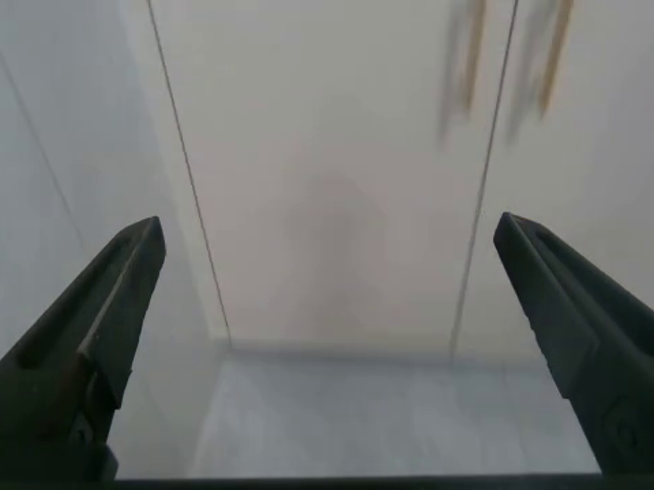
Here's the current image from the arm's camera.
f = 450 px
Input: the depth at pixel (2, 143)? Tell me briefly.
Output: 334 millimeters or so.
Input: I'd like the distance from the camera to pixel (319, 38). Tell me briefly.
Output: It's 508 millimeters away.
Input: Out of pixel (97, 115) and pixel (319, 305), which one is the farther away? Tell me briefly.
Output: The more distant is pixel (319, 305).
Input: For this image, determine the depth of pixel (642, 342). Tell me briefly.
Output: About 105 millimeters.
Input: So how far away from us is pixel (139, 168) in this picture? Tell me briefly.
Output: Maybe 530 millimeters.
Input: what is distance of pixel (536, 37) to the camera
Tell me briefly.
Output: About 497 millimeters from the camera.
